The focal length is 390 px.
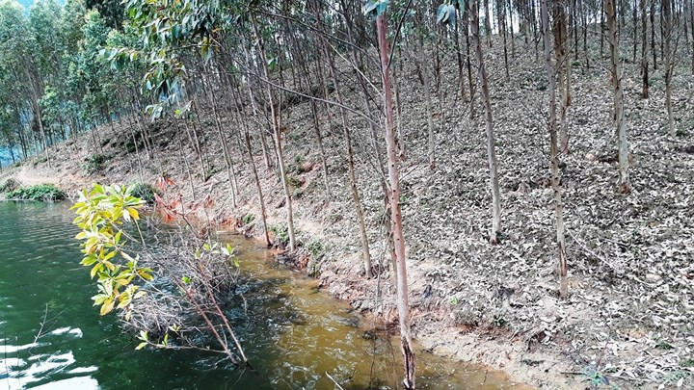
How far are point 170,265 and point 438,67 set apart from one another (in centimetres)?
1037

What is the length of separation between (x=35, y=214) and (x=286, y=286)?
906 inches

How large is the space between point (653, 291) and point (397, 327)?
4070mm

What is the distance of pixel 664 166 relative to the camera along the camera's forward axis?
9.24 meters

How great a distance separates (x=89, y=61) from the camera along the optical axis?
80.5ft

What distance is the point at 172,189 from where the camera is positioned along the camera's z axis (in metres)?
24.0

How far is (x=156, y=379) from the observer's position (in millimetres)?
6246

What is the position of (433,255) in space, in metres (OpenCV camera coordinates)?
(1.89, 1.33, 8.61)

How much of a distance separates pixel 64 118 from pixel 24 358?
42.6m

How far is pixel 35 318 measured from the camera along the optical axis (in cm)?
905

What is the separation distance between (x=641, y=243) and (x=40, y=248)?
64.2ft

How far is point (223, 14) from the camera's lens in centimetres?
401

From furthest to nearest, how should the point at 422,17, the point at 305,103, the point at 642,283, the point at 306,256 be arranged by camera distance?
the point at 305,103, the point at 422,17, the point at 306,256, the point at 642,283

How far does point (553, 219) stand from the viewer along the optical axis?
832cm

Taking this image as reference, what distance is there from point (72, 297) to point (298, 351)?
7014mm

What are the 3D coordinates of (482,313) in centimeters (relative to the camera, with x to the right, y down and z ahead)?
(228, 199, 662)

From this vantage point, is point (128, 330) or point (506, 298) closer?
point (506, 298)

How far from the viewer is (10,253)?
50.4 feet

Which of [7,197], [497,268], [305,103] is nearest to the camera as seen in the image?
[497,268]

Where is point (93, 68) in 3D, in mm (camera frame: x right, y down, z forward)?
(-16373, -8171, 25469)

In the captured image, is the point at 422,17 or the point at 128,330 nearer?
the point at 128,330

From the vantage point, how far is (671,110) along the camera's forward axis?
10727 millimetres
